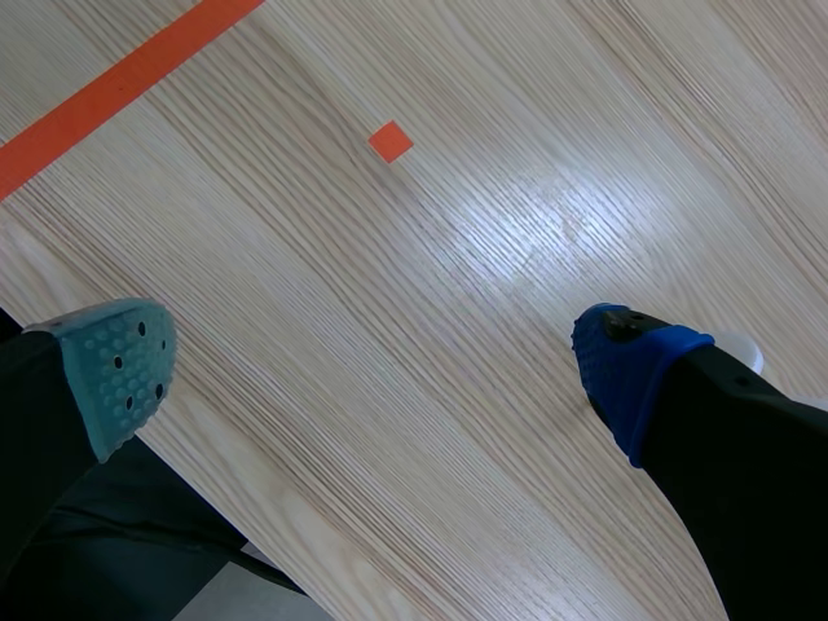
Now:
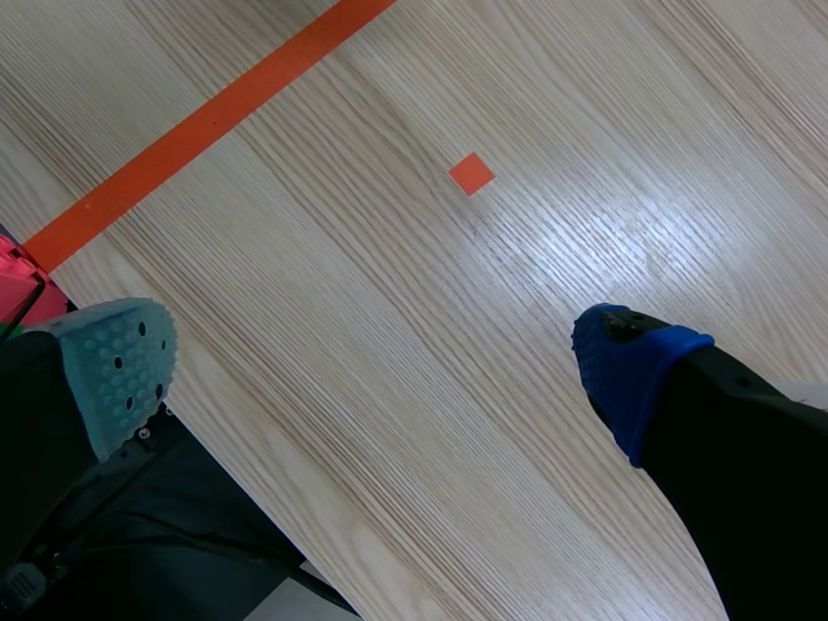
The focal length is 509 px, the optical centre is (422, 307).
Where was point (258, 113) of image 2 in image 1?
[168, 79]
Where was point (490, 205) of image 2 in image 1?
[411, 172]
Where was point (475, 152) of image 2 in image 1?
[394, 120]
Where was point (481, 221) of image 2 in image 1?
[402, 189]
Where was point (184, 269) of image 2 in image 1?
[94, 241]
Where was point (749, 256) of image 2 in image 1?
[657, 220]
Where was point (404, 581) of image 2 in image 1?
[336, 544]
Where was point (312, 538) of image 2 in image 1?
[241, 508]
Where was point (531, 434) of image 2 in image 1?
[456, 394]
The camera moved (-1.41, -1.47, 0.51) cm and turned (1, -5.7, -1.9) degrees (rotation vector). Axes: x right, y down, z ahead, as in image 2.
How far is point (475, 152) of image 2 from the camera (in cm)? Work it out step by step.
Same point in image 1: (394, 120)
Lens distortion: small
Without the rotation = (394, 120) rotated by (-1, 5.7, 1.9) degrees = (451, 130)
Shift in x = 451 - 475 = -24 px
Pixels from centre = 451 - 422 = 29 px
Depth = (focal length * move right - pixels from centre * move ahead) / shift = (509 * (-1.41) - 29 * 0.51) / (-24) = (-717.69 - 14.79) / (-24) = -732.48 / (-24) = 30.5 cm
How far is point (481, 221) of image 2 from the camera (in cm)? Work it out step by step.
Same point in image 1: (402, 189)
Lens distortion: small
Without the rotation = (402, 189) rotated by (-1, 5.7, 1.9) degrees = (456, 198)
Shift in x = 456 - 481 = -25 px
Pixels from centre = 456 - 422 = 34 px
Depth = (focal length * move right - pixels from centre * move ahead) / shift = (509 * (-1.41) - 34 * 0.51) / (-25) = (-717.69 - 17.34) / (-25) = -735.03 / (-25) = 29.4 cm
